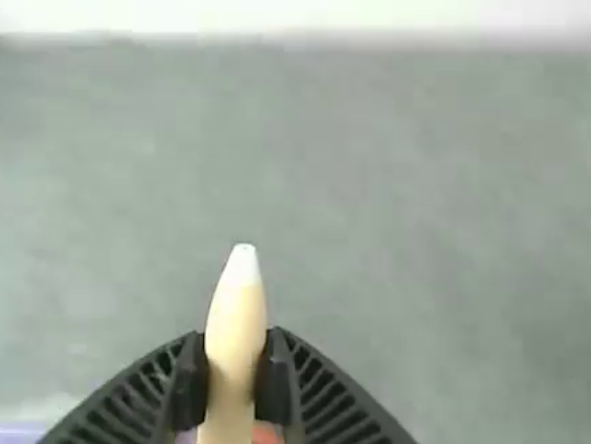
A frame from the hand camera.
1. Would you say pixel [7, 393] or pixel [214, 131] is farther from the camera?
pixel [214, 131]
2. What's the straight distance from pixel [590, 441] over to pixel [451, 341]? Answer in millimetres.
90
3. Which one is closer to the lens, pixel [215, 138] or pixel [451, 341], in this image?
pixel [451, 341]
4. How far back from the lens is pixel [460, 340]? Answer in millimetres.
375
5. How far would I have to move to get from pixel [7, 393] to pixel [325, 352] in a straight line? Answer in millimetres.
216
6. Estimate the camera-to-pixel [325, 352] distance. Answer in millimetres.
380
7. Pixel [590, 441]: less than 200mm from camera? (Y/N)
N
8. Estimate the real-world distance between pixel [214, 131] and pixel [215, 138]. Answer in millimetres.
7
